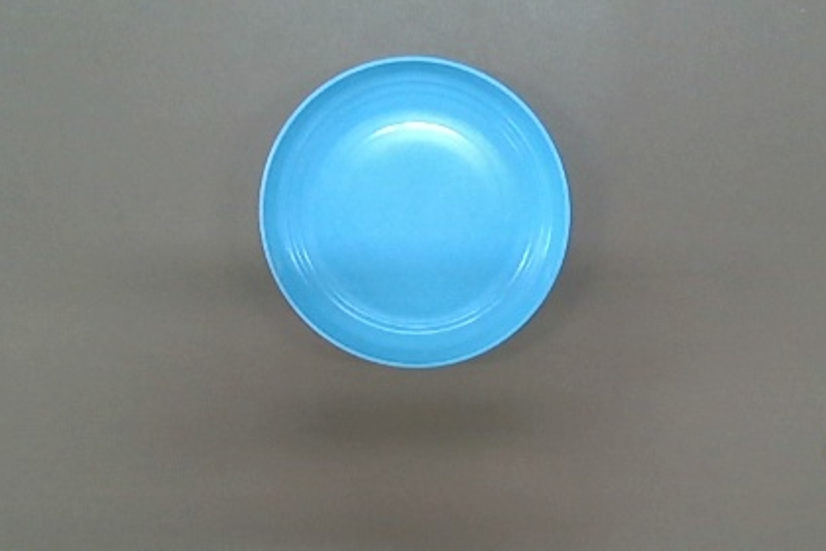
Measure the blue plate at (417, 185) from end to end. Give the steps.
Actual size ≈ 19.6 cm
Opposite edges: (414, 58), (414, 367)
Size in pixels = 367 - 58 = 309 px
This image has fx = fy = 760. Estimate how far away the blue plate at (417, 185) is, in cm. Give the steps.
Distance = focal length · actual size / size in pixels = 760 · 19.6 / 309 = 48.2 cm
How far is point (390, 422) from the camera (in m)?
0.56
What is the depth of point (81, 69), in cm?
47.5
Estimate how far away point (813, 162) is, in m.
0.50
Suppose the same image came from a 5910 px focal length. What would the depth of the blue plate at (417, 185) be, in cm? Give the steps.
Distance = focal length · actual size / size in pixels = 5910 · 19.6 / 309 = 374.9 cm
